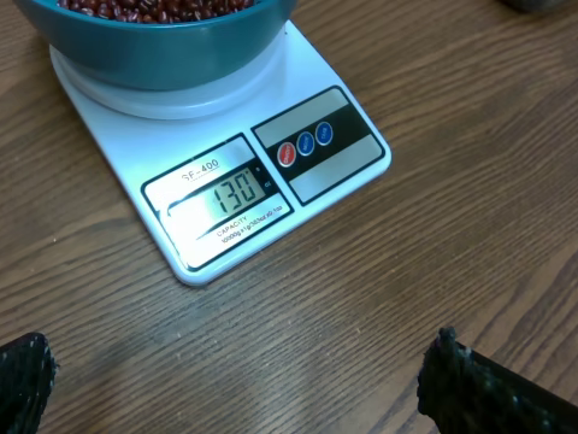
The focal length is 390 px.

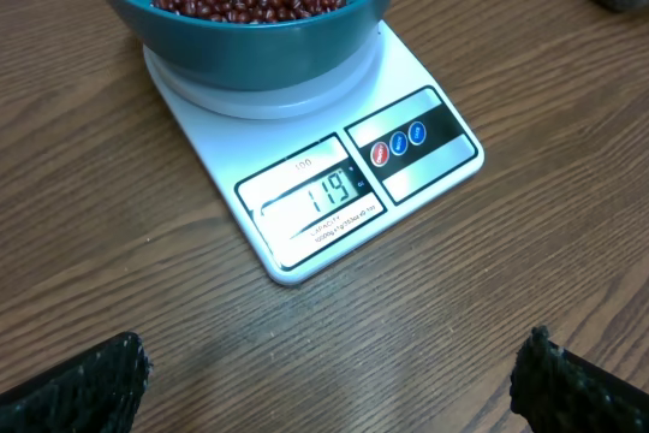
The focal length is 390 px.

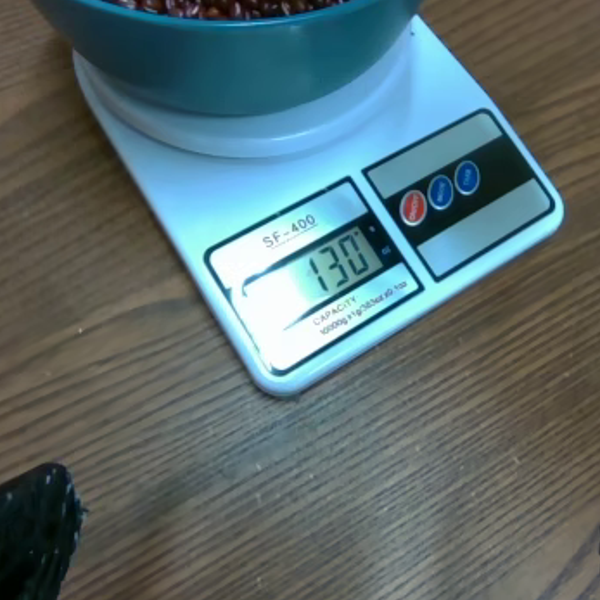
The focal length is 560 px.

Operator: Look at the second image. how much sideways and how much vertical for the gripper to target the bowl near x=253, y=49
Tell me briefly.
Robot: Adjust 3.4 cm to the left and 6.4 cm up.
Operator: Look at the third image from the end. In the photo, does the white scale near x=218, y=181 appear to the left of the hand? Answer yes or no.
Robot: Yes.
